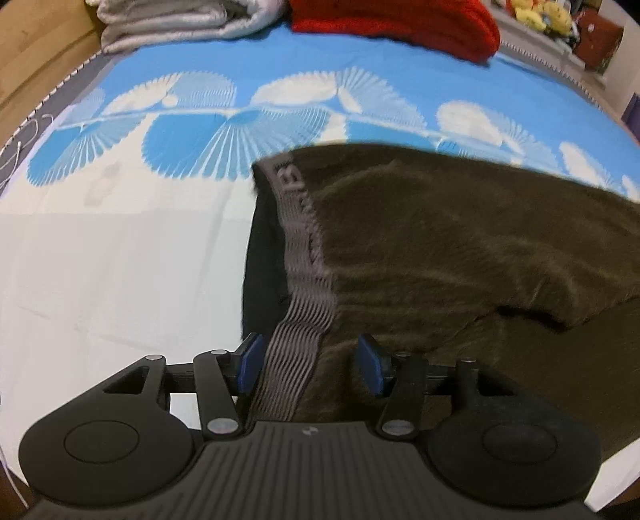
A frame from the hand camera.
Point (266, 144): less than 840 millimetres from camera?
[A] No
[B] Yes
B

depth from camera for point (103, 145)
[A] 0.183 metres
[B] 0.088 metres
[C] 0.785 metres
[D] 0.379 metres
D

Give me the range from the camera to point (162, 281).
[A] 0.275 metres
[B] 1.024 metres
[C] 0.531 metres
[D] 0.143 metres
A

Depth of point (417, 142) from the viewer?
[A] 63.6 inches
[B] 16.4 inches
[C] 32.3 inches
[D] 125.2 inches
B

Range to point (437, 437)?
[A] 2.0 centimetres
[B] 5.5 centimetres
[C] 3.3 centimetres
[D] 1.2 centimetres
B

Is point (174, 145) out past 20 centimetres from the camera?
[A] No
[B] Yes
B

